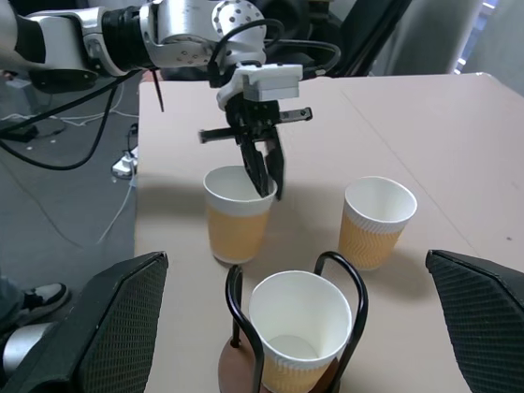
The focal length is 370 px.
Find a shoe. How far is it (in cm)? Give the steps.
Position in the image: (42, 299)
Edges: (35, 289), (46, 314)
Size in pixels = √((46 - 35)² + (314 - 289)²) = 27 px
Real size ≈ 9.0 cm
Distance from the camera = focal length × real size / size in pixels = 370 × 9.0 / 27 = 123.3 cm
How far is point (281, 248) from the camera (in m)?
0.43
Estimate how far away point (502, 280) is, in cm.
7.5
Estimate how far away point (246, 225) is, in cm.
36.5
